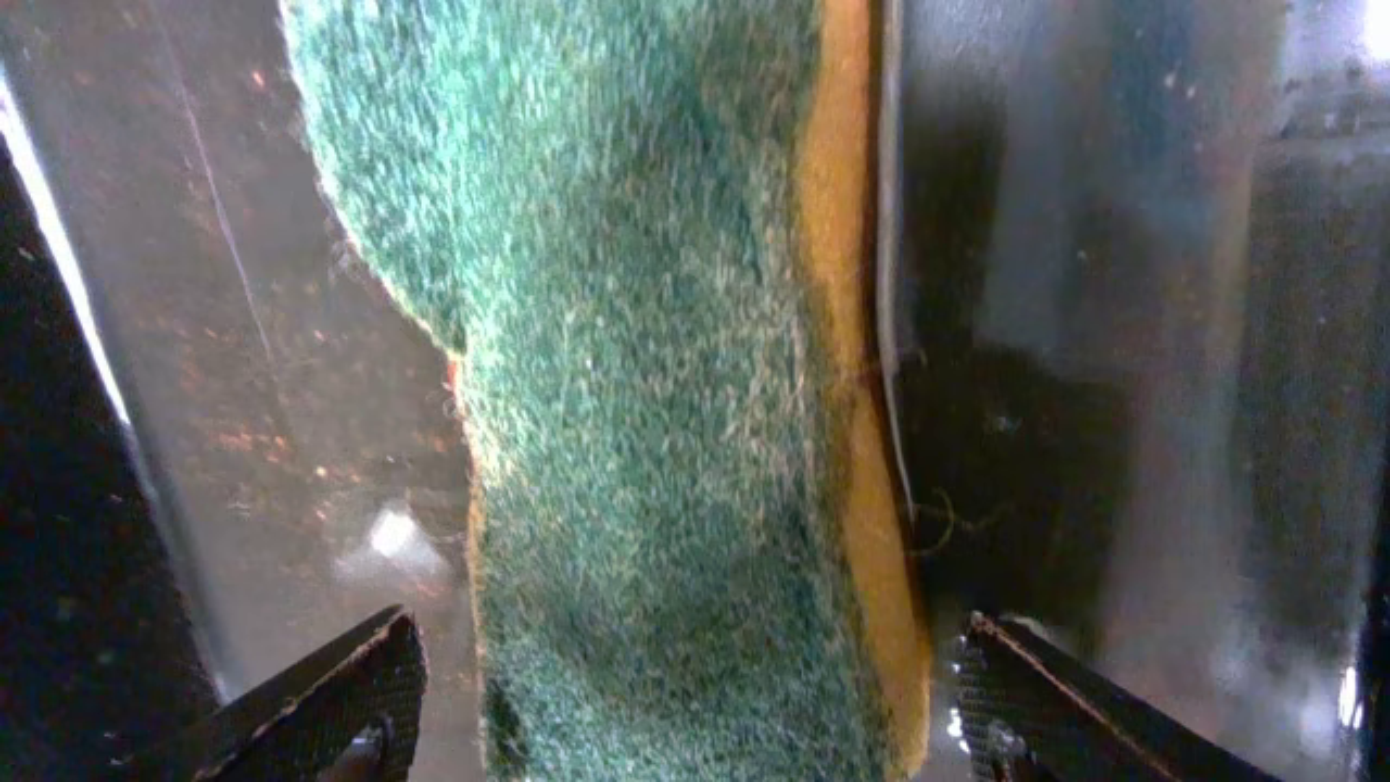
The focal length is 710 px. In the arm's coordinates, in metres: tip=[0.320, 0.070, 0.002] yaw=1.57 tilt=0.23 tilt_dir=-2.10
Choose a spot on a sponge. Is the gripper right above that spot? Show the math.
Sponge: at (591, 155)
Going straight down, the gripper lands at: (687, 646)
Error right in the image ≈ -0.006 m
Error up in the image ≈ 0.063 m
Image right, in the arm's axes = (cos(yaw), sin(yaw)) = (cos(1.57), sin(1.57)) = (0.001, 1.000)
Image up, in the arm's axes = (-sin(yaw), cos(yaw)) = (-1.000, 0.001)
Move = error right × image right + error up × image up = -0.006 × (0.001, 1.000) + 0.063 × (-1.000, 0.001) = (-0.063, -0.006) m
Goal = tip + move = (0.320, 0.070) + (-0.063, -0.006) = (0.257, 0.064) m
Distance to move = √((-0.063)² + (-0.006)²) = 0.063 m
Lined up (within 0.02 m)? 0.063 ≥ 0.02, so no
